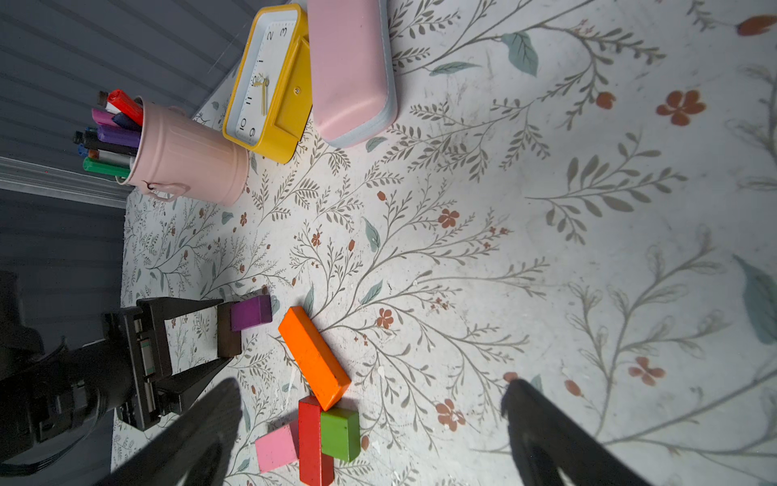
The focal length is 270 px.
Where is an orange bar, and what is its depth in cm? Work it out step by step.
Position in the image: (322, 370)
Opposite edges: (288, 310), (339, 399)
Size in pixels = √((339 - 288)² + (399 - 310)²) = 103 px
Actual size ≈ 9.0 cm
Distance from the camera = focal length × actual size / size in pixels = 270 × 9.0 / 103 = 23.6 cm
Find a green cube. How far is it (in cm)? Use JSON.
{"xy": [341, 431], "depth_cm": 21.8}
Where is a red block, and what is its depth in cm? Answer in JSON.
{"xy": [317, 464], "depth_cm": 22.9}
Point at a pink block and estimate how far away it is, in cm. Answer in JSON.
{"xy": [279, 444], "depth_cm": 25.6}
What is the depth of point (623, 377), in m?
0.139
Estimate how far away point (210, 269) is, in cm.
40.0
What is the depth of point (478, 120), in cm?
19.8
